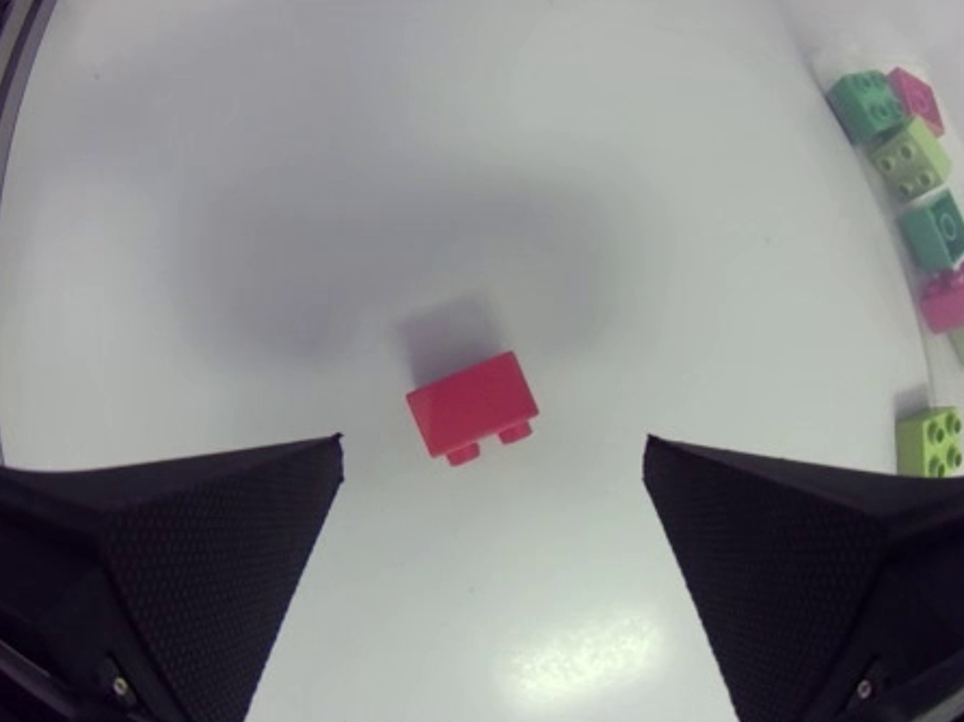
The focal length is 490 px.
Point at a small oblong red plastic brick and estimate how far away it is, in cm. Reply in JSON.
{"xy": [474, 409], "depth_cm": 12.9}
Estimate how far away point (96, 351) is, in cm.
15.5
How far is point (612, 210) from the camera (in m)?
0.174
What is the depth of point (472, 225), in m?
0.170
